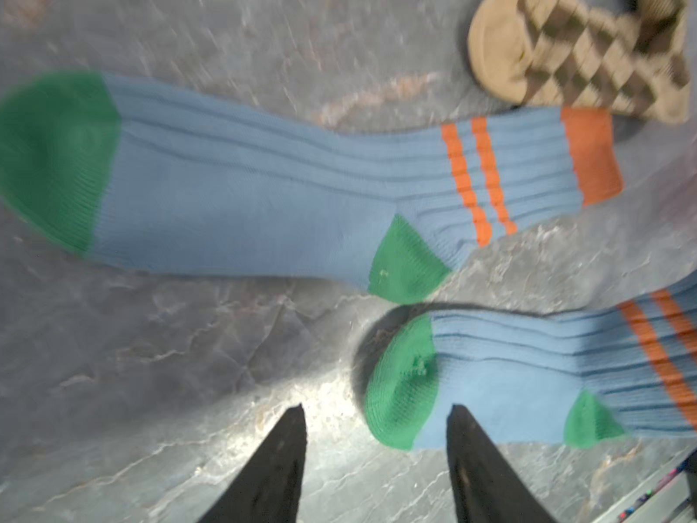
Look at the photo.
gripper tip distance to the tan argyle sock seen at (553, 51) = 23.0 cm
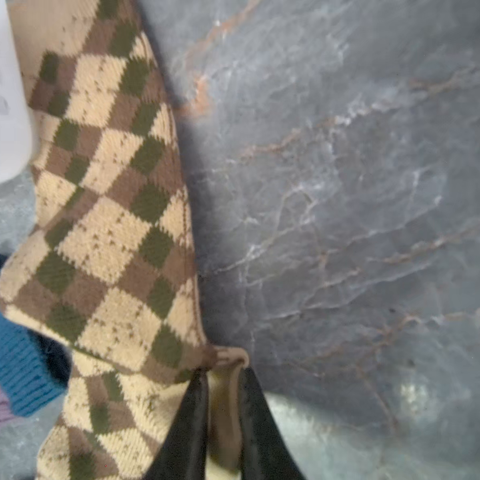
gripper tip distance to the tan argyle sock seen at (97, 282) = 5.7 cm
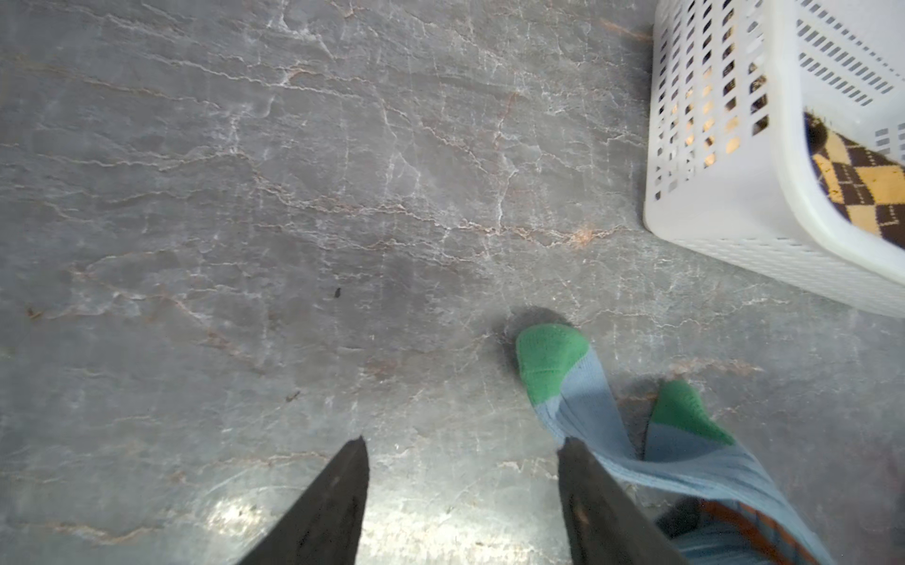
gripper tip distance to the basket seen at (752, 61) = 22.1 cm
